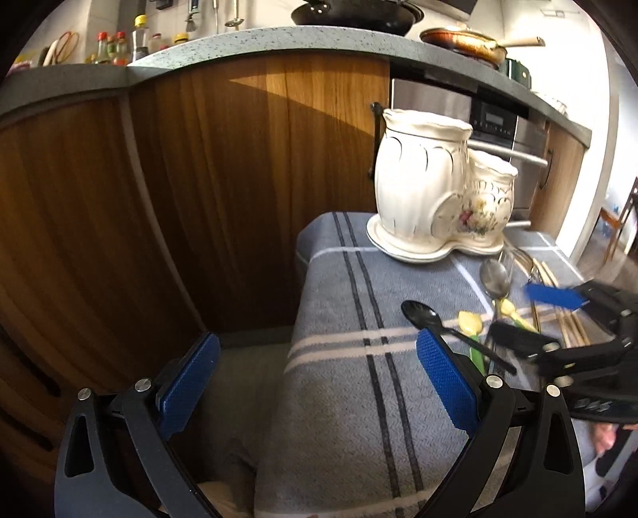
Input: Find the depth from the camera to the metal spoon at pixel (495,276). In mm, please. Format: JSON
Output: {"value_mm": 205}
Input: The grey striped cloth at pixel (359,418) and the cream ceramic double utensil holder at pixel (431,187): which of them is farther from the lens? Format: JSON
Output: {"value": "cream ceramic double utensil holder"}
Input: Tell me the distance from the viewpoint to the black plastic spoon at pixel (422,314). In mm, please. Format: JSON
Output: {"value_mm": 188}
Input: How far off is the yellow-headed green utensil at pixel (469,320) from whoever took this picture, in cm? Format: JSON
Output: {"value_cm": 18.4}
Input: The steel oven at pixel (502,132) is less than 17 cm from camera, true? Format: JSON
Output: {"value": false}
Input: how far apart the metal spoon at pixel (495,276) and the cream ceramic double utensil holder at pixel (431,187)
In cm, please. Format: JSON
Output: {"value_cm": 11.8}
